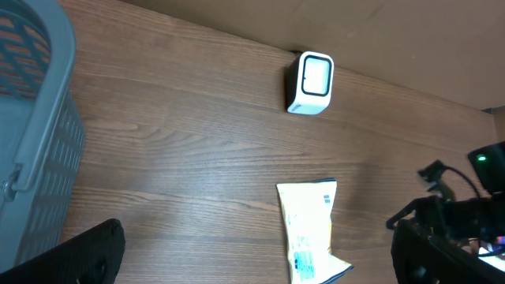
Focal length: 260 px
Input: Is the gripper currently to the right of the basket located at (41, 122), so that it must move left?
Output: yep
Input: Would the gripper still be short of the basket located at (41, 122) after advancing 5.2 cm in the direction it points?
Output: yep
